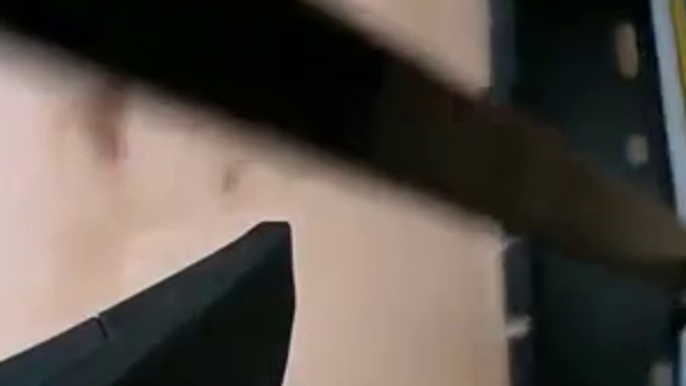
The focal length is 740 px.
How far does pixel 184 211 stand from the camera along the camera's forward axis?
199 millimetres

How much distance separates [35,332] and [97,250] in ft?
0.080

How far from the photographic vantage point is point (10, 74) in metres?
0.228

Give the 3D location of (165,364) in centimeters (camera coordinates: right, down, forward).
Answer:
(-1.6, 1.6, 7.4)

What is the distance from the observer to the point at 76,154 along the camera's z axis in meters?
0.214

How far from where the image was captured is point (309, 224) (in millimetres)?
186

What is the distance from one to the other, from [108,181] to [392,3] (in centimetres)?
8.7

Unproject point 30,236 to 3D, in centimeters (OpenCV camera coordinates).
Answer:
(-7.9, 1.1, 21.3)

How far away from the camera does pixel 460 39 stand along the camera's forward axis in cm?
18.3

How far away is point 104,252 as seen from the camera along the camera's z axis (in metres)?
0.204

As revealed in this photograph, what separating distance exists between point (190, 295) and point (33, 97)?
15.9 centimetres

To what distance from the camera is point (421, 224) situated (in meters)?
0.176

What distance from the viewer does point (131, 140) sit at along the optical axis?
0.210 metres

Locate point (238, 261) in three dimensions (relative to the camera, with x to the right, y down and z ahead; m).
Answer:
(-0.012, 0.008, 0.096)

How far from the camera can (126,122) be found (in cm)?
21.1
